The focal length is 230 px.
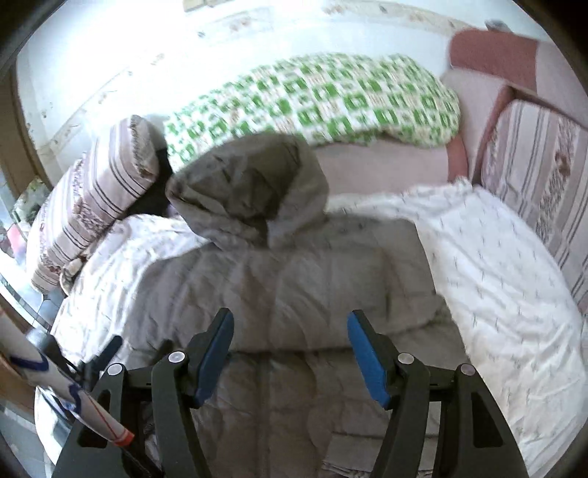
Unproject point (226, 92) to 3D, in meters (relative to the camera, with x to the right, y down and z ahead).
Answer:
(-0.147, -0.361, 0.402)

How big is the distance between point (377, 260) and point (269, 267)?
15.4 centimetres

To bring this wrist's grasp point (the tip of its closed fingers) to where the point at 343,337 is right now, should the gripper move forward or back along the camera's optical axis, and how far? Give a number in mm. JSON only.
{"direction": "forward", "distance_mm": 117}

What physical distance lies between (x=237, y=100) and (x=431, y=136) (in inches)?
17.16

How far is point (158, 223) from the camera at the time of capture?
1.791ft

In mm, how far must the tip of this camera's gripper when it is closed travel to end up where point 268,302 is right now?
167

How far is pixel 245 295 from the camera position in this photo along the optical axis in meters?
0.295

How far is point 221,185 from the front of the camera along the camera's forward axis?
36.0 cm

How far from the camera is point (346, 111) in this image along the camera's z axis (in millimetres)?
355

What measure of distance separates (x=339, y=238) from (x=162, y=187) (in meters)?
0.548

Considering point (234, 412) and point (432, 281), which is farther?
point (432, 281)

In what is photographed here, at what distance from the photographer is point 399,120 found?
1.147 feet

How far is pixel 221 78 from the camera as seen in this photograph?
0.550 metres

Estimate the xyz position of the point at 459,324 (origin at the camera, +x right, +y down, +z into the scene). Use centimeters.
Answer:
(25.4, 11.0, 25.9)

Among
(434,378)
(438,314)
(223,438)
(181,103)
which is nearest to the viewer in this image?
(434,378)

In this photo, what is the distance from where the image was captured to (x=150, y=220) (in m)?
0.549

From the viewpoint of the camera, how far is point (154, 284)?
34.1 cm

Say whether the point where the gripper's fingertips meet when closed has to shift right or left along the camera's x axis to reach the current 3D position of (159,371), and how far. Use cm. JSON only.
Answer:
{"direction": "left", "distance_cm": 4.8}

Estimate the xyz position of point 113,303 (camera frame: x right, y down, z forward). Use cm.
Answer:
(-43.5, 12.6, 41.3)

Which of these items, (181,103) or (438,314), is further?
(181,103)

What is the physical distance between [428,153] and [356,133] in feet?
0.752

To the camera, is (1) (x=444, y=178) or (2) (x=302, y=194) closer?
(2) (x=302, y=194)

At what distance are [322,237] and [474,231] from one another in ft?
1.117

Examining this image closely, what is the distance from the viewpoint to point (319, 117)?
1.203 ft

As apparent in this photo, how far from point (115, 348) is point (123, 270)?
37.9 centimetres

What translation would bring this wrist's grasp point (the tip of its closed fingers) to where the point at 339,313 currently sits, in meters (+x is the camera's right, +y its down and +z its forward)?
(0.056, 0.037, 0.132)

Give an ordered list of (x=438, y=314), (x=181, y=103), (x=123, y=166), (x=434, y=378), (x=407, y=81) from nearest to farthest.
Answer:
(x=434, y=378) → (x=438, y=314) → (x=407, y=81) → (x=123, y=166) → (x=181, y=103)
